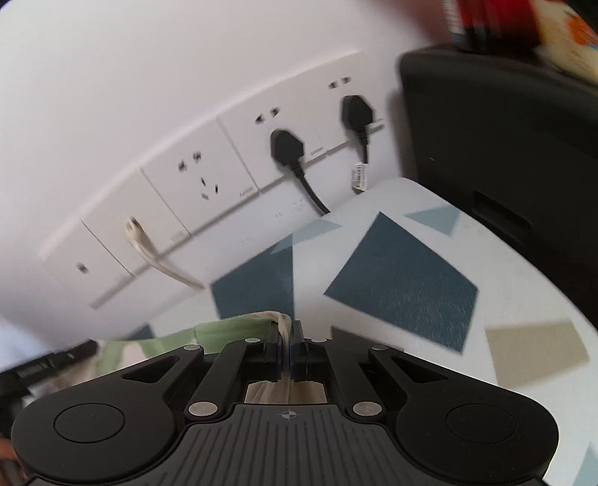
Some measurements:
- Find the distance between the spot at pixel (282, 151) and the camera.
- Roughly 26.5 cm from the viewpoint.
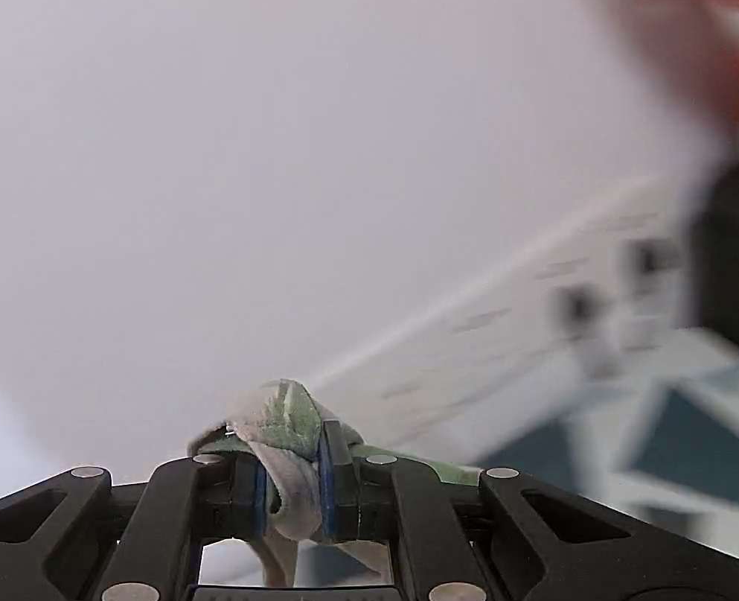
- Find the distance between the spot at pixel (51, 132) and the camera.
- Roughly 32.2 cm from the viewpoint.
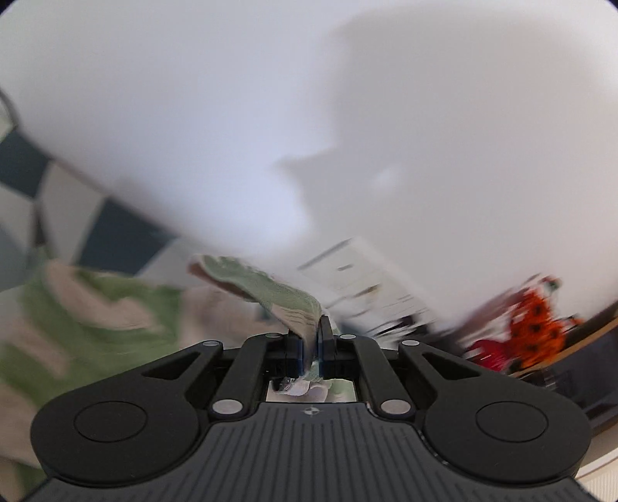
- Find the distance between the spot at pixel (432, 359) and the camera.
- Roughly 8.4 cm from the viewpoint.
